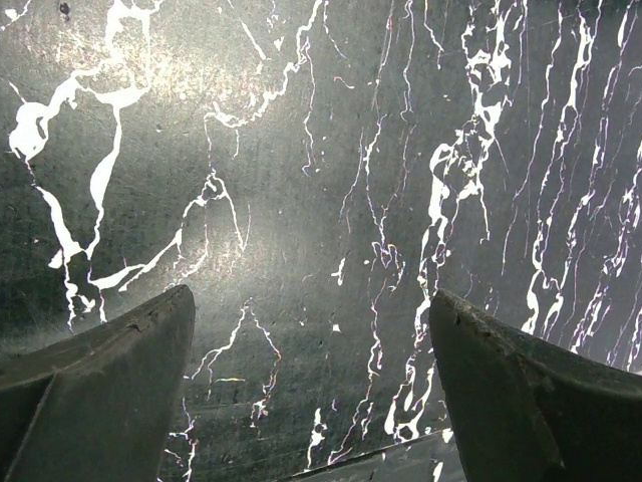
Between the point at (507, 317) and the point at (107, 64), the one that comes first in depth is the point at (107, 64).
Between the point at (99, 213) and the point at (625, 230), the one that comes first in depth is the point at (99, 213).
Between the point at (288, 117) and the point at (77, 154), the one that comes first in depth is the point at (77, 154).
A straight line from the point at (288, 117) to the point at (625, 230) would be 0.412m long.
The point at (401, 456) and the point at (507, 317) are 0.140m apart.
